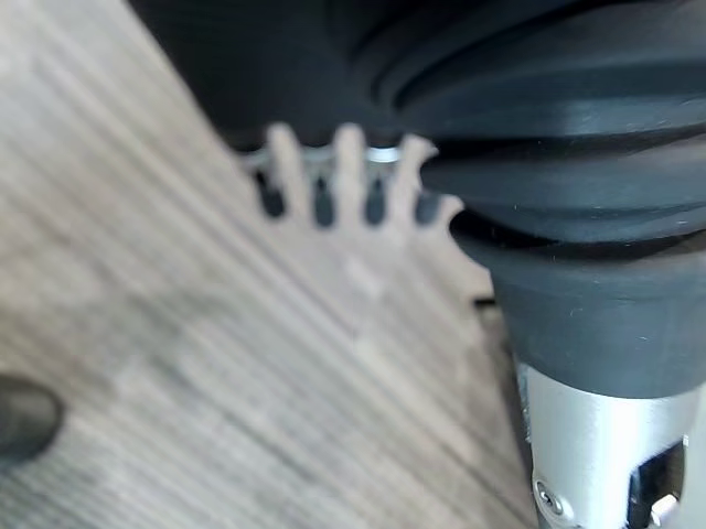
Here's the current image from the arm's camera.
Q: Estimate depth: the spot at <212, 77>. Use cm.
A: ~8.3 cm
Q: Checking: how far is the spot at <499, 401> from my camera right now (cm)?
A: ~63.2 cm
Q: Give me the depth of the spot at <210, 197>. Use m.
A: ~0.394 m
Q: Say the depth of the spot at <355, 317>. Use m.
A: ~0.479 m
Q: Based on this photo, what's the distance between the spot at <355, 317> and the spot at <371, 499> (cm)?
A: ~22.4 cm
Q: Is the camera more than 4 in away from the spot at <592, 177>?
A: No
